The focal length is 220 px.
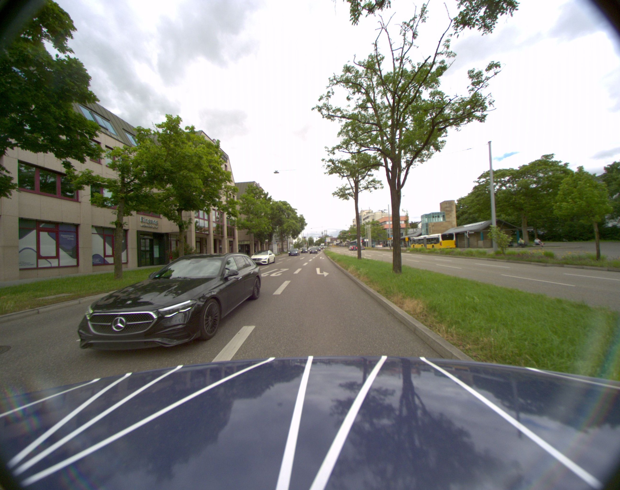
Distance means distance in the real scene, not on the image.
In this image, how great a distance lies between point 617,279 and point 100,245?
3059 centimetres

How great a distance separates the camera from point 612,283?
8574 millimetres

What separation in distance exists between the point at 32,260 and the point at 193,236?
426 inches

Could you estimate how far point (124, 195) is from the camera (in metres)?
11.0

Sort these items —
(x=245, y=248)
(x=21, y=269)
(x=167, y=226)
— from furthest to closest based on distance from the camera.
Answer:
(x=245, y=248)
(x=167, y=226)
(x=21, y=269)

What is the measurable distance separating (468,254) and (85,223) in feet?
110

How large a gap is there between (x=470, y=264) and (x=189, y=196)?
22210 mm

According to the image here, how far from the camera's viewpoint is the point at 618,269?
36.0ft

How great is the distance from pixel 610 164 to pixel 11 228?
76.7 m

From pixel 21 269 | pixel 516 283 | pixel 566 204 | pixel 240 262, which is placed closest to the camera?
pixel 240 262

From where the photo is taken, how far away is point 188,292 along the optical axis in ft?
13.2

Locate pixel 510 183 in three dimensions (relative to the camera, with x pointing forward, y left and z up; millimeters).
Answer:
(36008, -32934, 10630)

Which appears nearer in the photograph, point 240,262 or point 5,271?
point 240,262

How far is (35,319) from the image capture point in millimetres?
5691

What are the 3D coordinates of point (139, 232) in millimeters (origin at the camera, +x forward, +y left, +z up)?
(19733, 15560, 1373)

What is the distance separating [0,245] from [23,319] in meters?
11.4

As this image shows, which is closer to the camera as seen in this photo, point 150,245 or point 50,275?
point 50,275

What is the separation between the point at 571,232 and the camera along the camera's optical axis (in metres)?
40.9

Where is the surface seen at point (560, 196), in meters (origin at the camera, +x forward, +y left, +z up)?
(13.96, -15.97, 3.26)

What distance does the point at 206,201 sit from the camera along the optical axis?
17.4 m

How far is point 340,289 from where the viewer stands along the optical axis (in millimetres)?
8349

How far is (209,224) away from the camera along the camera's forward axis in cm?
2632

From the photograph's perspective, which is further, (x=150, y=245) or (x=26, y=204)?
(x=150, y=245)
